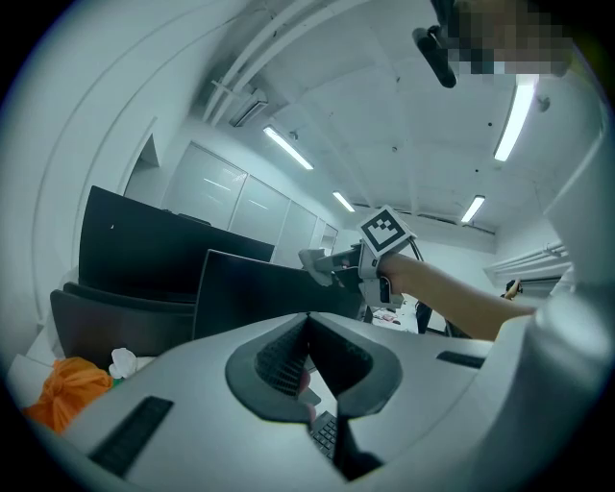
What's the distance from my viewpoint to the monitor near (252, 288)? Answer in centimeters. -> Around 22.6 cm.
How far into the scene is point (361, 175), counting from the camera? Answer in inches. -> 140.4 in from the camera.
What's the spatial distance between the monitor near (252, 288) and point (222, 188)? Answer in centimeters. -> Roughly 266.9 cm.
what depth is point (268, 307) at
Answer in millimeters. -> Somewhere near 249 mm.
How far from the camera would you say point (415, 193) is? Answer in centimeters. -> Somewhere near 305.4 cm.
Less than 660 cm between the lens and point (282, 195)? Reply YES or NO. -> YES
